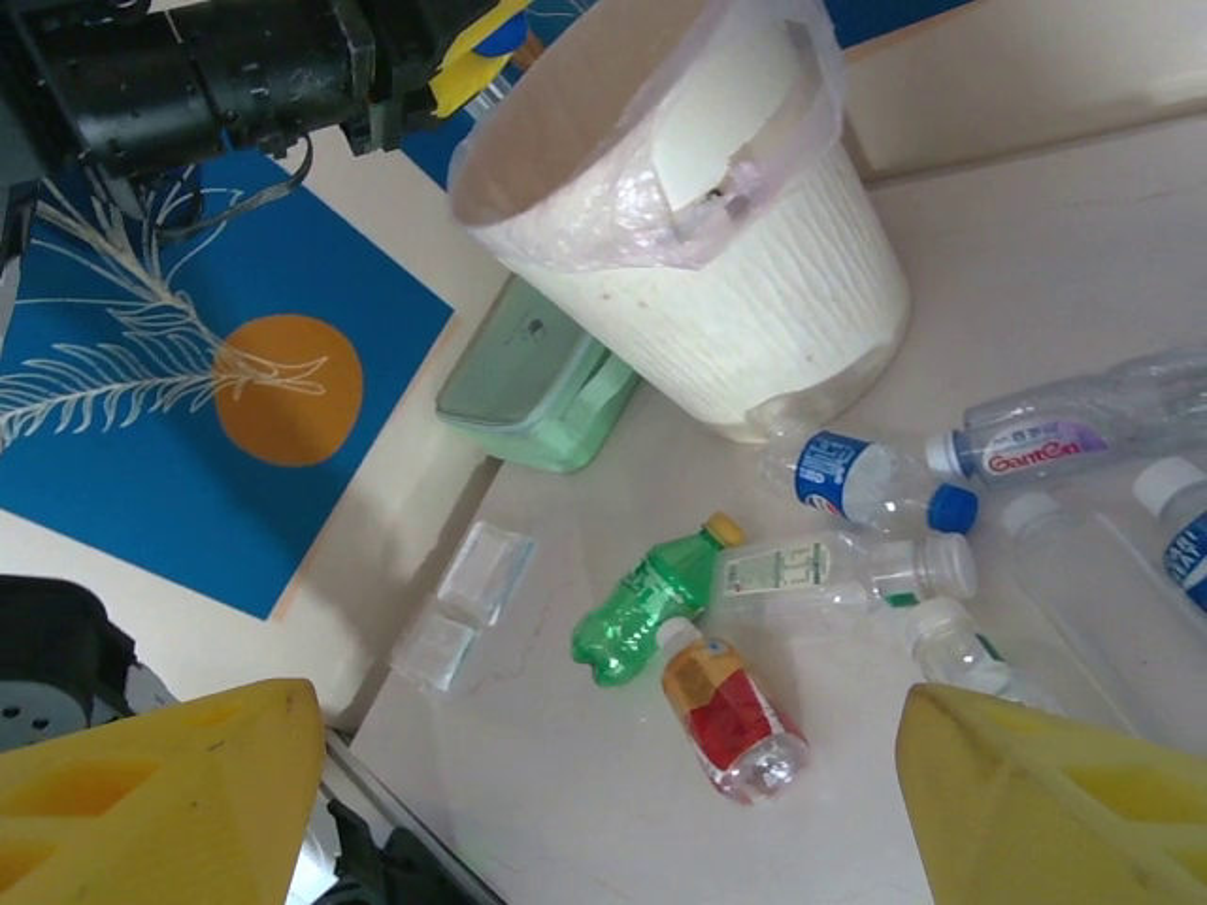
Please report the distance between the lens and the yellow cap at x=719, y=526. Answer in a sentence.
Answer:
That's 56.0 centimetres.
Please report the distance between the lens and the blue cap at x=953, y=508. Answer in a sentence.
Answer:
That's 45.6 centimetres.
Please report the distance between the lens and the red-labelled bottle at x=751, y=753. Answer in a sentence.
Answer:
That's 43.4 centimetres.
Can the hand, opened 6 centimetres, get around the blue cap at x=953, y=508? True or false?
Answer:
true
How wide should I open the fingers to get around the red-labelled bottle at x=751, y=753? Tell me briefly.
Answer:
5.3 centimetres, roughly.
Give the true size of the red-labelled bottle at x=751, y=753 along its longest axis. Tell me briefly.
Answer:
13.2 centimetres end to end.
